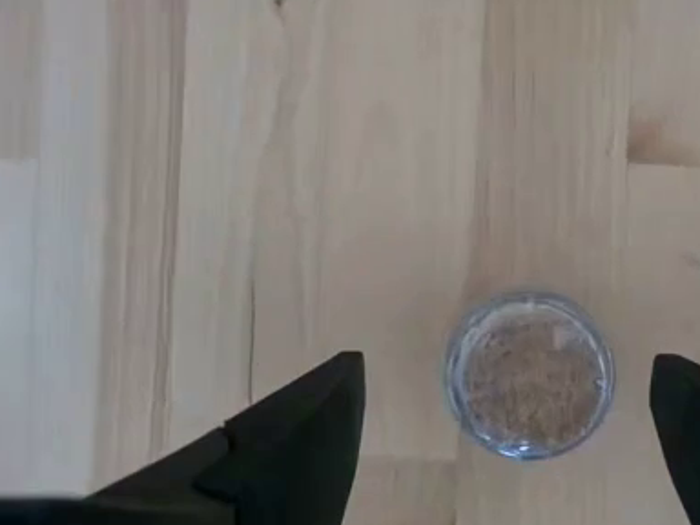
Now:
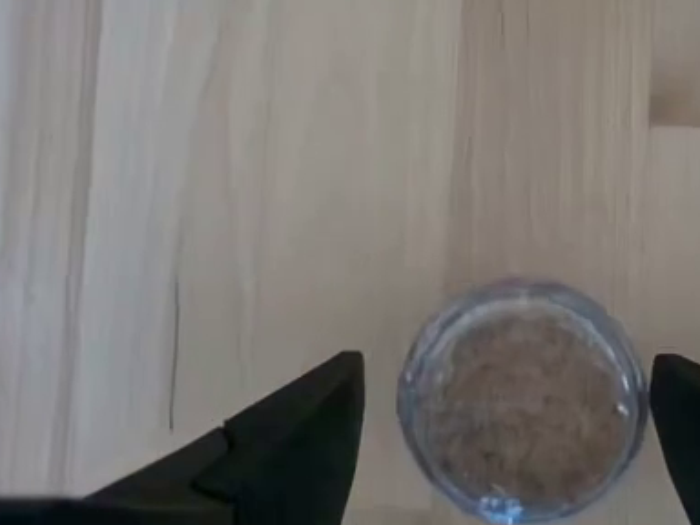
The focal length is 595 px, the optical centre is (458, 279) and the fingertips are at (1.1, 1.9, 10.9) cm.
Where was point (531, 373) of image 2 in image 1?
[539, 357]
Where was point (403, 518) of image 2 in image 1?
[435, 466]
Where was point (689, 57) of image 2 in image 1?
[658, 108]
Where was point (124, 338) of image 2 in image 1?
[210, 328]
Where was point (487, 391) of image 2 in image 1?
[509, 369]
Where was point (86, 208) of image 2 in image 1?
[176, 223]
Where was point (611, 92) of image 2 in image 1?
[598, 136]
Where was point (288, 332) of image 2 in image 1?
[342, 325]
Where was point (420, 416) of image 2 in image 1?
[463, 385]
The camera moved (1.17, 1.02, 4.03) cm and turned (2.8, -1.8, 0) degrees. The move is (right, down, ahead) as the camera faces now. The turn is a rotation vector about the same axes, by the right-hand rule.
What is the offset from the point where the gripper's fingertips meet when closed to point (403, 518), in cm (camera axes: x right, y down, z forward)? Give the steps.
Match in image 1: (435, 466)
Lens distortion: small
Without the rotation = (435, 466) rotated by (-2.8, 1.8, 0) degrees = (453, 498)
Shift in x = 453 - 403 = 50 px
Pixels from centre = 453 - 458 = -5 px
Depth = (focal length × move right - pixels from centre × move ahead) / shift = (595 × 1.17 - (-5) × 4.03) / 50 = (696.15 - (-20.15)) / 50 = 716.3 / 50 = 14.3 cm
Right of the camera = (x - centre x) × depth / focal length = (403 - 458) × 14.3 / 595 = -1.3 cm
Down from the camera = (y - centre y) × depth / focal length = (518 - 279) × 14.3 / 595 = 5.7 cm
From the fingertips = (right, down, depth) - fingertips = (-1.3, 5.7, 14.3) - (1.1, 1.9, 10.9) = (-2.4, 3.8, 3.4) cm
Between the fingers? no
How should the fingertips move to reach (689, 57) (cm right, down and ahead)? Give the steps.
Match in image 1: (658, 108)
Lens distortion: small
Without the rotation = (658, 108) rotated by (-2.8, 1.8, 0) degrees = (676, 137)
Shift in y = 137 - 57 = 80 px
Pixels from centre = 137 - 279 = -142 px
Depth = (focal length × move down - pixels from centre × move ahead) / shift = (595 × 1.02 - (-142) × 4.03) / 80 = (606.9 - (-572.26)) / 80 = 1179.16 / 80 = 14.7 cm
Right of the camera = (x - centre x) × depth / focal length = (689 - 458) × 14.7 / 595 = 5.7 cm
Down from the camera = (y - centre y) × depth / focal length = (57 - 279) × 14.7 / 595 = -5.5 cm
From the fingertips = (right, down, depth) - fingertips = (5.7, -5.5, 14.7) - (1.1, 1.9, 10.9) = (4.6, -7.4, 3.8) cm
Between the fingers? no
